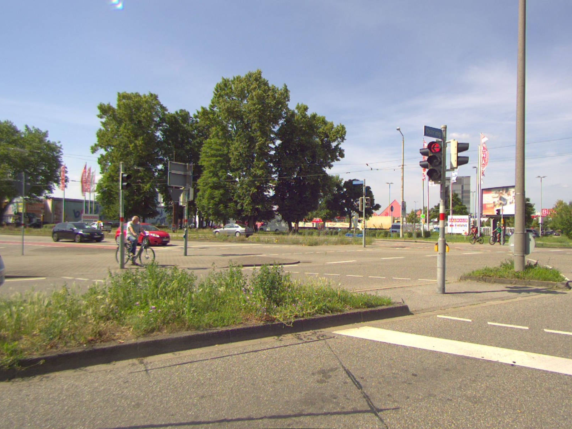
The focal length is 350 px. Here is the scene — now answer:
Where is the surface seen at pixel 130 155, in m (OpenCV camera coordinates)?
(-26.55, -9.72, 61.39)

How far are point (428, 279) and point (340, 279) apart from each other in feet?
7.27

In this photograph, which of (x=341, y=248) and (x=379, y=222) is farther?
(x=379, y=222)

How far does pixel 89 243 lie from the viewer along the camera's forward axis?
2278 cm

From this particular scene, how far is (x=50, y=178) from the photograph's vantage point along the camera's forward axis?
79.3 m

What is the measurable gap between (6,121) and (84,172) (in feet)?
68.3

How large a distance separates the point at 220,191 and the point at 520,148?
145 ft

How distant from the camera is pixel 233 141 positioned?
1804 inches

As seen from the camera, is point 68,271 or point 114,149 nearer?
point 68,271

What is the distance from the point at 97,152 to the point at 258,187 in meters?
29.1

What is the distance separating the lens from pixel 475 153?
151 ft

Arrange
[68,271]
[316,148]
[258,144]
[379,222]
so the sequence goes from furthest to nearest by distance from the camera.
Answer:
[379,222] > [316,148] > [258,144] > [68,271]

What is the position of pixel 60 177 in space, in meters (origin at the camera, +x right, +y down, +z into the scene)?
(-42.81, -6.65, 68.62)

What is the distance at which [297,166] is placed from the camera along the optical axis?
180 feet

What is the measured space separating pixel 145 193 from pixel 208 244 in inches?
2122

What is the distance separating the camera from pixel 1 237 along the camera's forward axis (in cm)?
565

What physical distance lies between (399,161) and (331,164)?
15642mm

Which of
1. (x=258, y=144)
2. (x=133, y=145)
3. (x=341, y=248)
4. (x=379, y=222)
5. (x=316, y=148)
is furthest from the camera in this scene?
(x=379, y=222)

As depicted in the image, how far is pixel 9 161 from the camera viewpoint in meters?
75.3

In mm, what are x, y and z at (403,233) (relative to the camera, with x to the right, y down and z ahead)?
(13793, 2193, 40759)

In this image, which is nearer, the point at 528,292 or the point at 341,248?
the point at 528,292

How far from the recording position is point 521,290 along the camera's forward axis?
732 centimetres

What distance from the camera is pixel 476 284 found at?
807 cm
